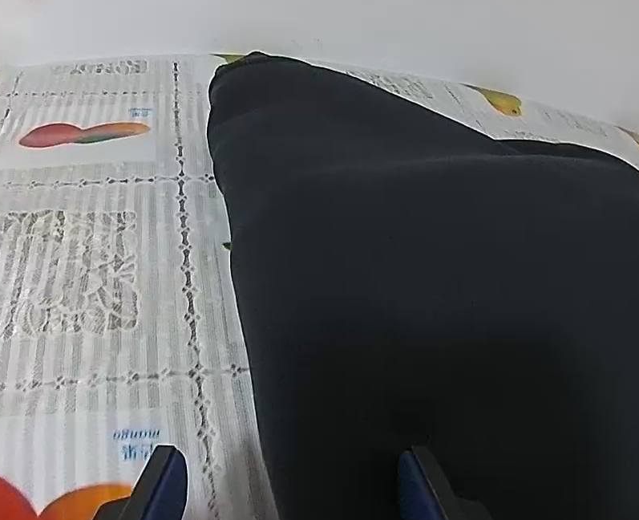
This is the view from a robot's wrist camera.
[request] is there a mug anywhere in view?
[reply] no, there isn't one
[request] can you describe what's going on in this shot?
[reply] a large piece of black fabric is lying on a surface covered with a white, lace-patterned cloth that has colourful fruit pictures on it. the tips of two dark gripper fingers show at the bottom edge, and there's a plain pale area behind it all.
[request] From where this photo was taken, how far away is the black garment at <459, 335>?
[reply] around 14 cm
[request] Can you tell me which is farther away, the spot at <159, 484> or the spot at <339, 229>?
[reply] the spot at <339, 229>
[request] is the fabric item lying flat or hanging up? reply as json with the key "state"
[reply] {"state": "lying flat"}
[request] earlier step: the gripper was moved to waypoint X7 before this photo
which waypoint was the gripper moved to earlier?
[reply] waypoint X7
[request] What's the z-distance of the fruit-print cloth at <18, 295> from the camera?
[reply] around 18 cm
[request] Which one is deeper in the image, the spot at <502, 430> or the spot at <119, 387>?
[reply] the spot at <119, 387>
